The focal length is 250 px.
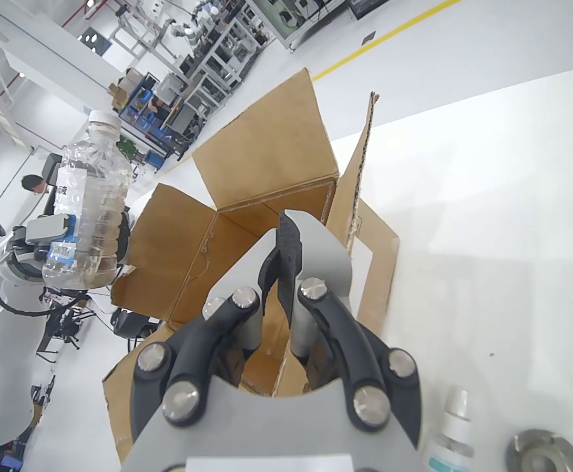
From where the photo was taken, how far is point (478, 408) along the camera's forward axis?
0.757 feet

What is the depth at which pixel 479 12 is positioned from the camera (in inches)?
51.70

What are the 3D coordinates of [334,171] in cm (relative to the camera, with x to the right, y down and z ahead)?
(5.1, -7.2, 28.1)

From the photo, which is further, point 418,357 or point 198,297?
point 198,297

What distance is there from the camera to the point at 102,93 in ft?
15.95

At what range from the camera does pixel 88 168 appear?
225mm

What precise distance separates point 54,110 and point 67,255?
7987 millimetres

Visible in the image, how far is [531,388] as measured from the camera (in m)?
0.21

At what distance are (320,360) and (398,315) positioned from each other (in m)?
0.29

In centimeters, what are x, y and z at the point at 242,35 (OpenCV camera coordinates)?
(-87.8, -393.2, 470.4)

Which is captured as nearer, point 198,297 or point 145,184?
point 198,297

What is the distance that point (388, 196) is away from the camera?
16.64 inches

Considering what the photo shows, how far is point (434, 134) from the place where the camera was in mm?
411

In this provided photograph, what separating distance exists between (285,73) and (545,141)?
3523mm

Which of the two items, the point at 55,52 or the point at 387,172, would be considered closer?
the point at 387,172

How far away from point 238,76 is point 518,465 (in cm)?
563.3

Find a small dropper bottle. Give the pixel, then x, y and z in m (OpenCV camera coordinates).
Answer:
[452,451], at (0.146, 0.191, 0.208)

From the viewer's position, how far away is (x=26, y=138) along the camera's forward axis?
5582 mm
